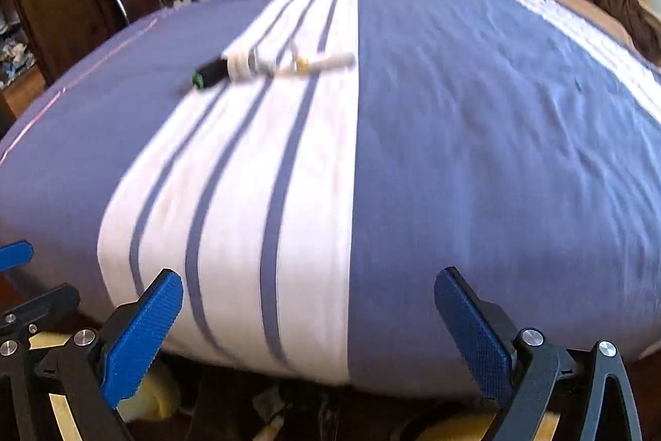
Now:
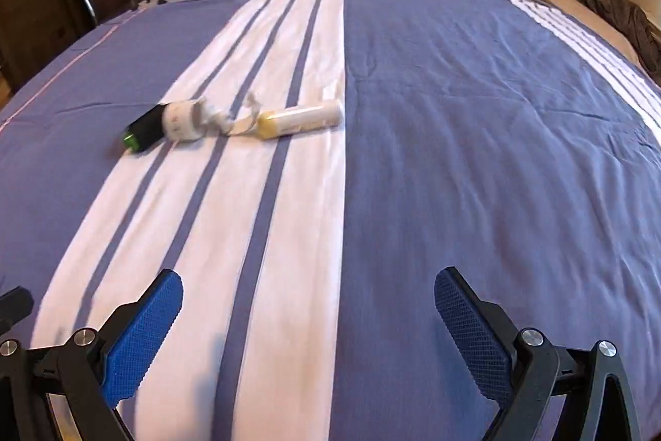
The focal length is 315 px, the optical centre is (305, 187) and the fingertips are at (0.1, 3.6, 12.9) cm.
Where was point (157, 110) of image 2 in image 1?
[220, 59]
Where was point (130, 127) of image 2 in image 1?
[198, 71]
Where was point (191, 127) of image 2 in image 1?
[248, 69]
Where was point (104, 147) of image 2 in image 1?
[172, 88]
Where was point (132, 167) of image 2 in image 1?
[196, 100]
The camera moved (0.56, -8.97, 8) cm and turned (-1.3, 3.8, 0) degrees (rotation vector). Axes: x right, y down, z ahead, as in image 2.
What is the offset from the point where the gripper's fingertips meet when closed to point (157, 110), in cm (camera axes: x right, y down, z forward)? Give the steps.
Same point in image 1: (220, 59)
Lens distortion: too large to triangulate
Estimated depth ≈ 25.2 cm
Right of the camera ≈ -13.2 cm
Down from the camera ≈ -6.8 cm
From the fingertips = (right, down, depth) − fingertips = (-13.2, -6.8, 25.2) − (0.1, 3.6, 12.9) = (-13.3, -10.4, 12.3) cm
If I closed now, would that point be between the fingertips? no
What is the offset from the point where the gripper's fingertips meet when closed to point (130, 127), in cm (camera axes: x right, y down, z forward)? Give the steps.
Same point in image 1: (198, 71)
Lens distortion: too large to triangulate
Estimated depth ≈ 24.1 cm
Right of the camera ≈ -15.3 cm
Down from the camera ≈ -5.2 cm
From the fingertips = (right, down, depth) − fingertips = (-15.3, -5.2, 24.1) − (0.1, 3.6, 12.9) = (-15.4, -8.8, 11.2) cm
If I closed now, would that point be between the fingertips? no
